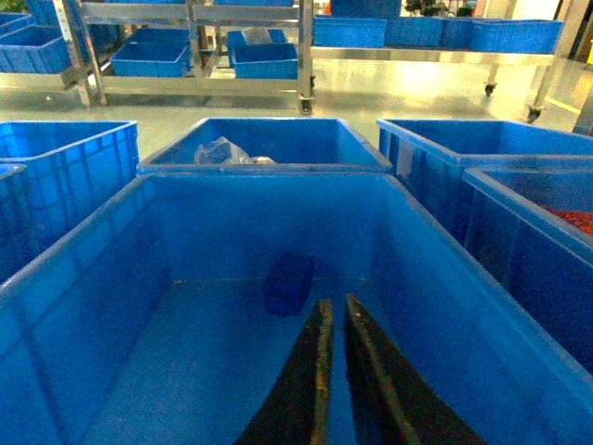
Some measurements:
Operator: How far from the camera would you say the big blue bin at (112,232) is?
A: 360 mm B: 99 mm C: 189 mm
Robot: A
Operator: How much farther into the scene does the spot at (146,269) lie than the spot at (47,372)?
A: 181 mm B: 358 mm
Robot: A
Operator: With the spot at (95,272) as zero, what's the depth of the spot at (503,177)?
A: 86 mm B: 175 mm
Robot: B
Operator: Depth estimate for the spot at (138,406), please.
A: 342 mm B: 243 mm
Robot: A
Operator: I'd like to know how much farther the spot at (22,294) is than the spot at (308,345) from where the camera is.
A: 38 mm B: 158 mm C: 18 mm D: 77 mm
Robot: B
